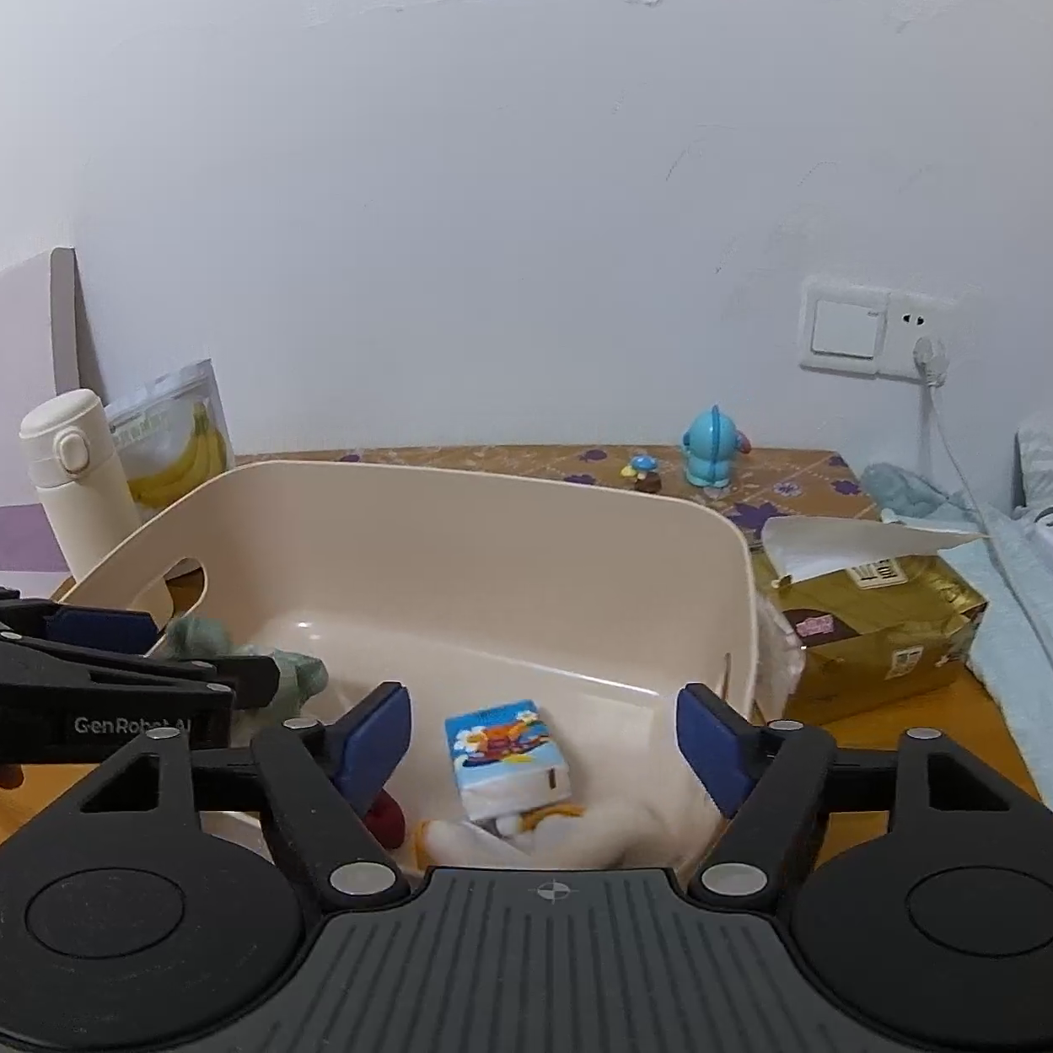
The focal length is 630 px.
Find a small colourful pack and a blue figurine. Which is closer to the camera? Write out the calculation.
Small colourful pack: at (508, 761), depth ≈ 27.3 cm
Blue figurine: at (715, 438), depth ≈ 50.6 cm
Depths: 27.3 < 50.6
Closer to the camera: small colourful pack
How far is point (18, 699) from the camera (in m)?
0.106
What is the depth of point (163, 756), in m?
0.076
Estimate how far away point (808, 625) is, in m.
0.284
